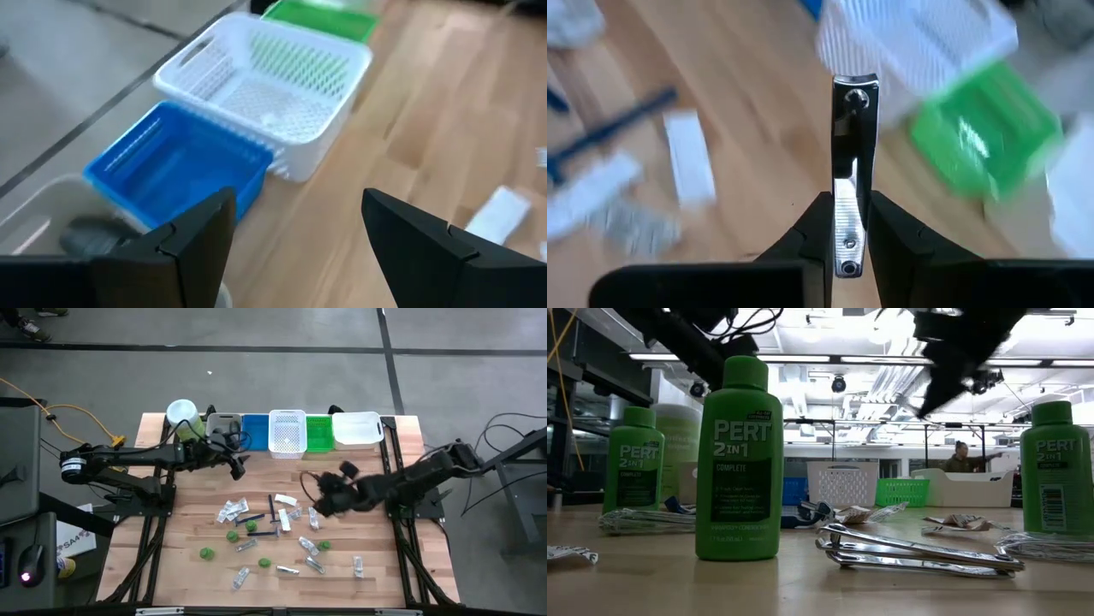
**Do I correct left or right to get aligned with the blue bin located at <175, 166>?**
Left.

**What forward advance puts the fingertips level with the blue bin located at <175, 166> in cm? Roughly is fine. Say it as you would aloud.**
Twenty centimetres.

